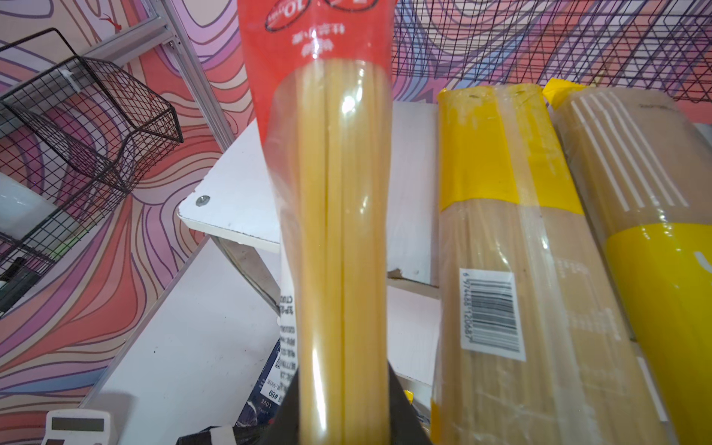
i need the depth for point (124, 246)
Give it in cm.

49.5 centimetres

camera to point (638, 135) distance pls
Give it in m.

0.179 metres

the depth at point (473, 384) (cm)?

10.6 centimetres

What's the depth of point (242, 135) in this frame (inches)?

10.6 inches

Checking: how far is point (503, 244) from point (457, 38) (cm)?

38.2 centimetres

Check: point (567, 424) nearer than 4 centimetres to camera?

nope

